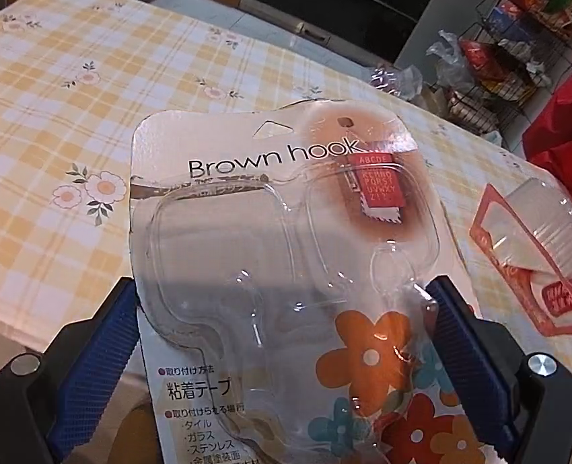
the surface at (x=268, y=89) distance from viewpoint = 0.568 m
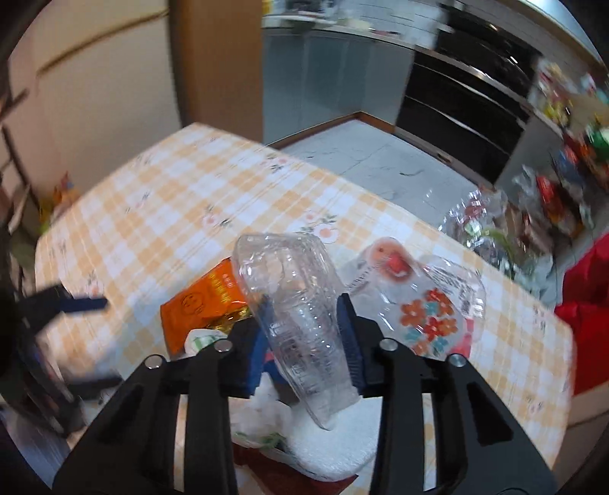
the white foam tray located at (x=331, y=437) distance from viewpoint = 0.180 m
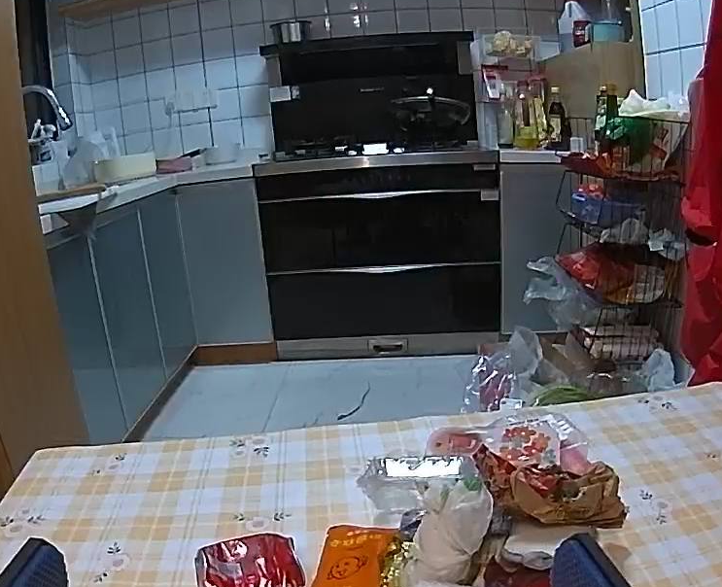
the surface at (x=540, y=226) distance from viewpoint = 2.151 m
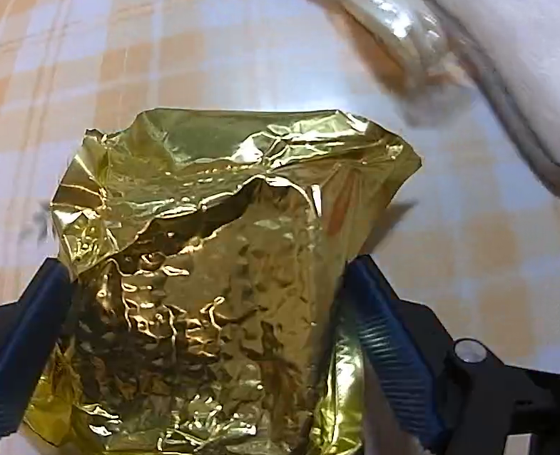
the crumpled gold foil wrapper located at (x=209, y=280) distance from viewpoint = 0.102 m
